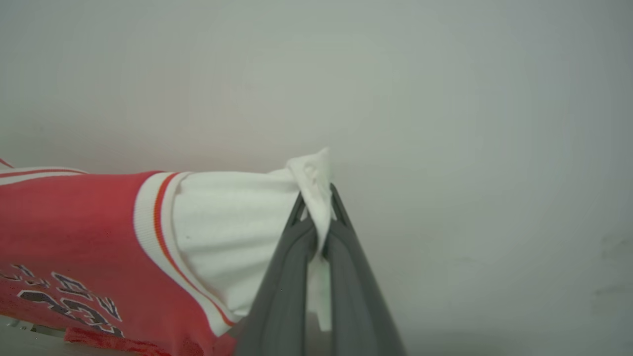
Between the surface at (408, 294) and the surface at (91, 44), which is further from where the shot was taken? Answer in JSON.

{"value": "surface at (408, 294)"}

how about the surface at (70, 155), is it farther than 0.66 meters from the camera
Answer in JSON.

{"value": false}

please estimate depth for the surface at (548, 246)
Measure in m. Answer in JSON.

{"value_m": 0.283}

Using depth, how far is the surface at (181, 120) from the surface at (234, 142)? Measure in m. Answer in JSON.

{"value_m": 0.060}

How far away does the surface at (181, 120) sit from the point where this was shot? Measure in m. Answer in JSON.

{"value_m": 0.254}

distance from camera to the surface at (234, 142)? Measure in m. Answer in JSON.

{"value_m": 0.260}

